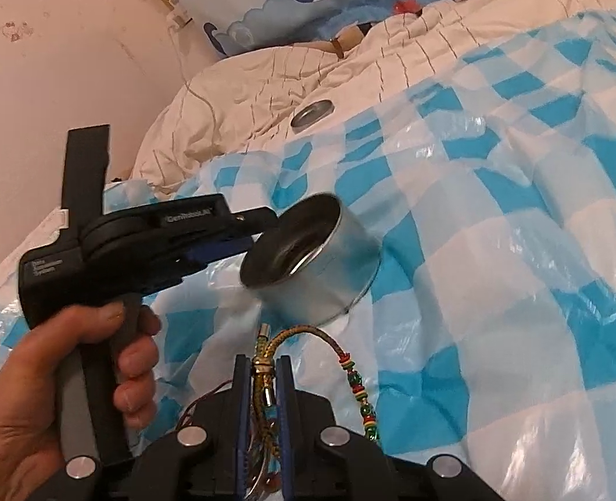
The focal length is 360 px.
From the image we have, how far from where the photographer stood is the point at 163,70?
3.746 ft

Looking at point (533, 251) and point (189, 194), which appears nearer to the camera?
point (533, 251)

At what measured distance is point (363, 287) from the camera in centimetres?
24.6

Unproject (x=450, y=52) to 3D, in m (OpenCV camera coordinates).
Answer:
(0.286, -0.385, 0.580)

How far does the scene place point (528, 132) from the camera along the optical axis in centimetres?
24.3

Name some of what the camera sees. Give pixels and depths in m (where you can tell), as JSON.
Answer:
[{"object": "cream quilt", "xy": [262, 82], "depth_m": 0.970}, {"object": "round metal tin", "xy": [314, 263], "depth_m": 0.224}, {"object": "flat metal lid", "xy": [312, 114], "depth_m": 0.714}, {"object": "braided cord bracelet", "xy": [264, 367]}, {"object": "blue-and-white checked plastic sheet", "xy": [523, 240], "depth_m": 0.166}]

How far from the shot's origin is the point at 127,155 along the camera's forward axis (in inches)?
39.13

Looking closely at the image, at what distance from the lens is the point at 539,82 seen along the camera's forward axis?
0.316m

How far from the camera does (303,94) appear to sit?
867 mm

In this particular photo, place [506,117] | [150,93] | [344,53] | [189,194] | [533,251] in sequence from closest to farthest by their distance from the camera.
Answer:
[533,251] → [506,117] → [189,194] → [344,53] → [150,93]

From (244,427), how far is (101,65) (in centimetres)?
134.1

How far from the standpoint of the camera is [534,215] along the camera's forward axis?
0.171 m

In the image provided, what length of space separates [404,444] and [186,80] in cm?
131.9

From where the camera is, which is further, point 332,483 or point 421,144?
point 421,144

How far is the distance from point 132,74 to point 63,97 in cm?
31.2

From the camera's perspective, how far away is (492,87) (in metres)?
0.365

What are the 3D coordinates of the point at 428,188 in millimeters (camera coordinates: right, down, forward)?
(86, -44, 241)

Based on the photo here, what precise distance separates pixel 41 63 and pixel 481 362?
1.295 meters
